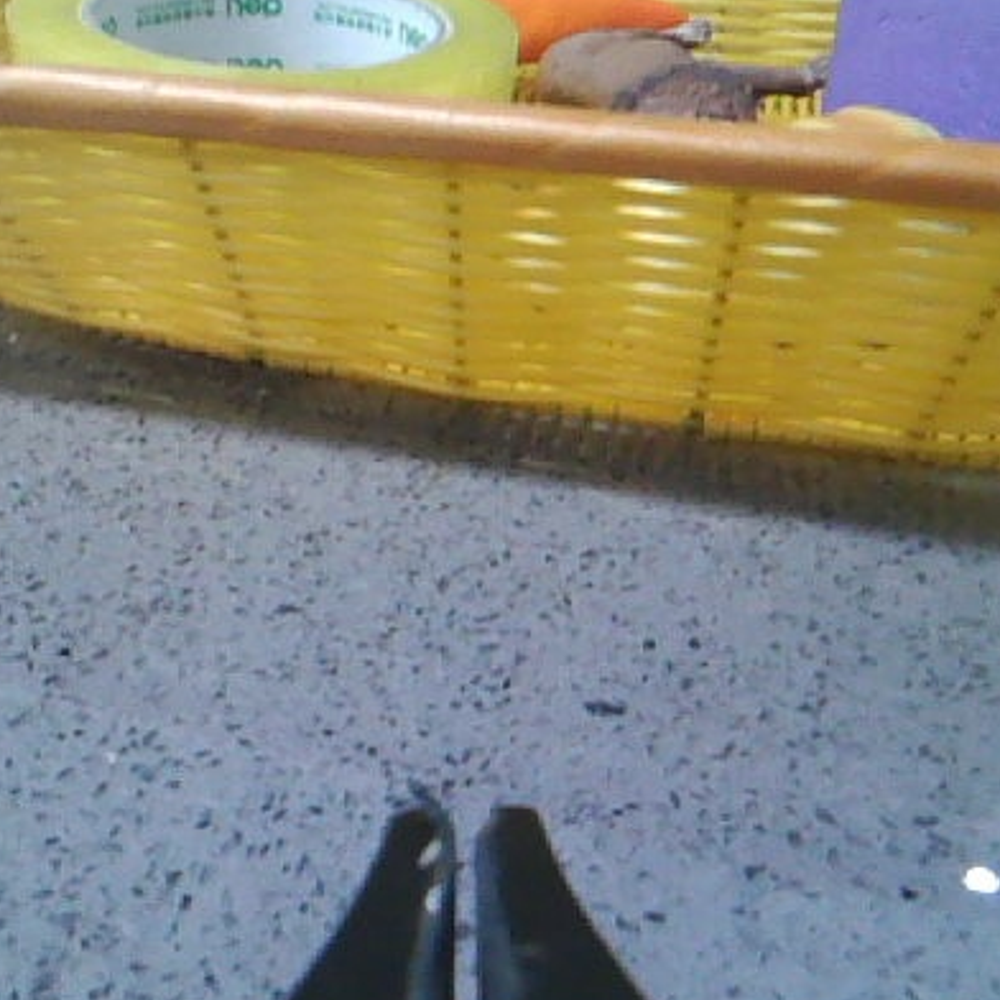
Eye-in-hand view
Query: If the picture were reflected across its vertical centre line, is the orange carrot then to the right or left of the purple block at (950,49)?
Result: right
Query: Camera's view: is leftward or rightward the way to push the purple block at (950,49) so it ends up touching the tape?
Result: leftward
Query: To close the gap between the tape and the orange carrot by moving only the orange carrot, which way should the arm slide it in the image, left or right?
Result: left
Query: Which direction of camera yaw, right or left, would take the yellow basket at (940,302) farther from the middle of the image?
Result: left
